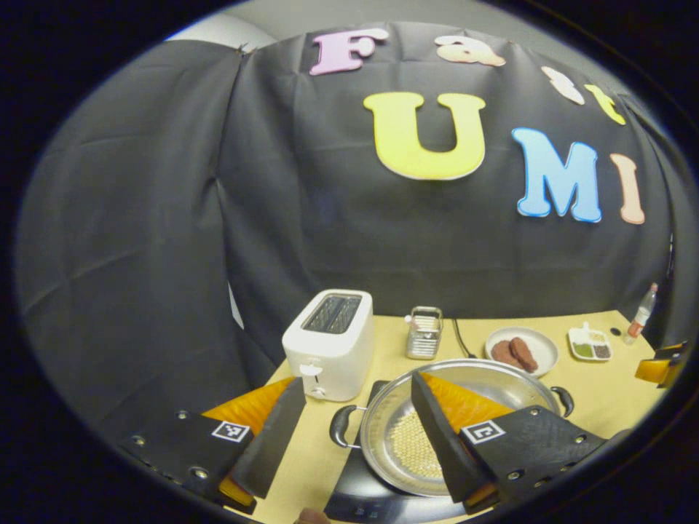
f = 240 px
How far away does the white toaster at [330, 342] sit from the point where this was shot (inches)?
14.0 in
checking depth order, the steel pot at [513, 386] or the spot at [362, 222] nearer the camera?
the steel pot at [513, 386]
Report the depth value at the spot at [392, 330]. [inches]
24.8 in
Quick one: how much further out is the spot at [197, 233] than the spot at [246, 110] (inches)?
4.9 in
Can you tell how far the spot at [353, 254] is from the camera (inches)?
25.3 in
How far away does the spot at [285, 213] sit from the point where this was shot (inches)?
24.8 in
How far off is the spot at [194, 272] from whoever took this picture (inches)?
26.2 in
Distance between the spot at [285, 213] and the steel pot at [513, 386] please
[inches]
27.1 in
